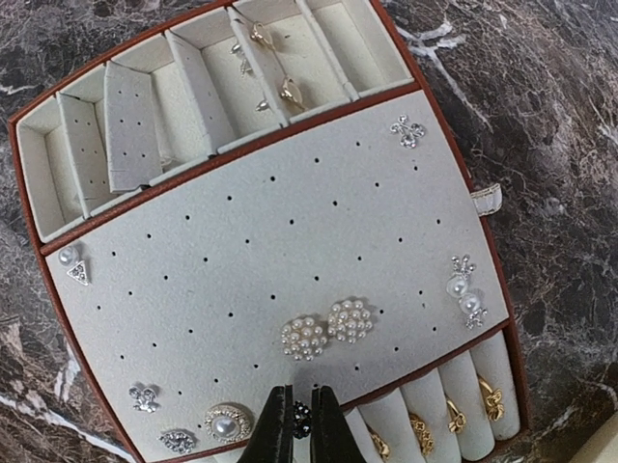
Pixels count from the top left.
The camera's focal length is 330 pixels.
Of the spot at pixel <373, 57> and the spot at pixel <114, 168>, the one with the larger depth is the spot at pixel <373, 57>.
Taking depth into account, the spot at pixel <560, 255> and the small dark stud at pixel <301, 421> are 0.142 metres apart.
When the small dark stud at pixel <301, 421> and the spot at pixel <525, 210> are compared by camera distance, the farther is the spot at pixel <525, 210>.
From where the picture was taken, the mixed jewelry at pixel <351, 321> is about 0.094 metres away.
